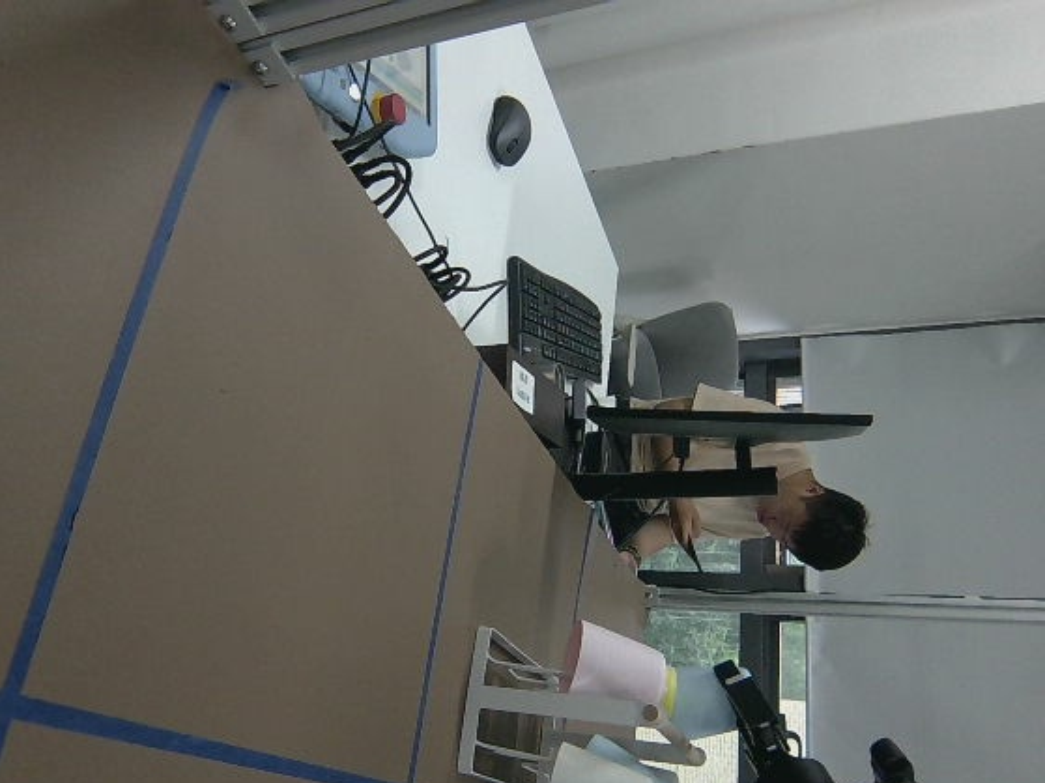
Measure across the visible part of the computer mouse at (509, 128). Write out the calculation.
Real span: about 9.3 cm
Edge pixels: (509, 96), (509, 165)
Apparent span = 165 - 96 = 69 px
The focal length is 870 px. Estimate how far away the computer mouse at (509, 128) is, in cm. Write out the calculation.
Depth = focal length * real span / apparent span = 870 * 9.3 / 69 = 117.3 cm
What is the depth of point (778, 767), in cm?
75.2
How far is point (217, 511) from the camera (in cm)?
48.2
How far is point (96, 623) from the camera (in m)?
0.403
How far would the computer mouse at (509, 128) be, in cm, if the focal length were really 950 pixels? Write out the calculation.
Depth = focal length * real span / apparent span = 950 * 9.3 / 69 = 128.0 cm
